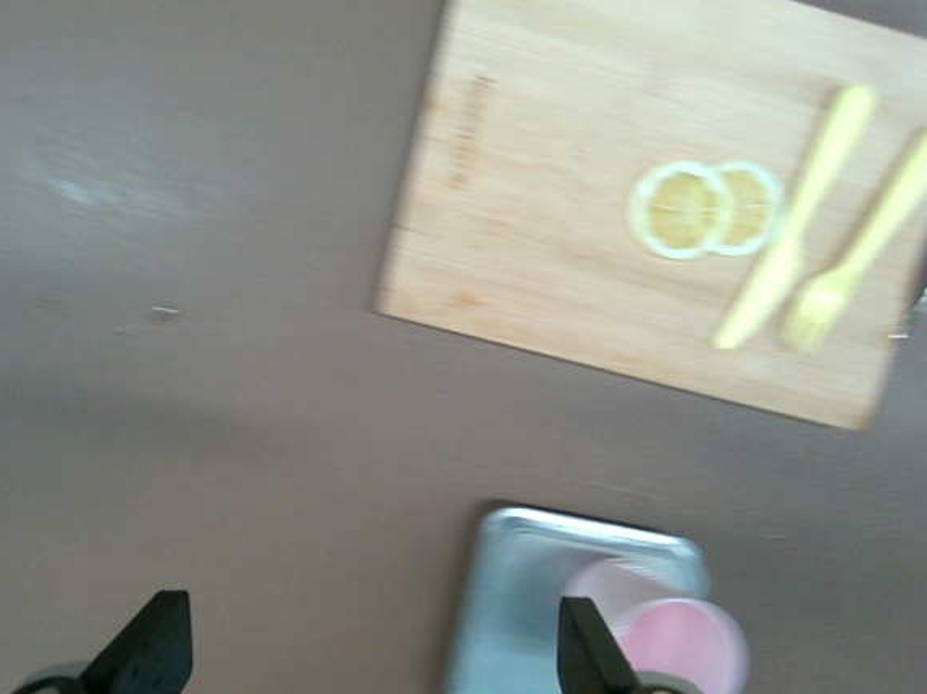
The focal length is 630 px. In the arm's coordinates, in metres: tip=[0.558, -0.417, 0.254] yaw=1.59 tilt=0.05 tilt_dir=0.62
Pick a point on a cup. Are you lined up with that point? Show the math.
Cup: pixel (680, 649)
Where the gripper would land: (389, 438)
Gap right in the image ≈ 0.156 m
Gap up in the image ≈ -0.101 m
Image right, in the arm's axes = (cos(yaw), sin(yaw)) = (cos(1.59), sin(1.59)) = (-0.019, 1.000)
Image up, in the arm's axes = (-sin(yaw), cos(yaw)) = (-1.000, -0.019)
Move = gap right * image right + gap up * image up = 0.156 * (-0.019, 1.000) + (-0.101) * (-1.000, -0.019) = (0.098, 0.158) m
Goal = tip + move = (0.558, -0.417) + (0.098, 0.158) = (0.656, -0.259) m
Distance to move = sqrt(0.098^2 + 0.158^2) = 0.186 m
Lined up (within 0.02 m)? 0.186 >= 0.02, so no
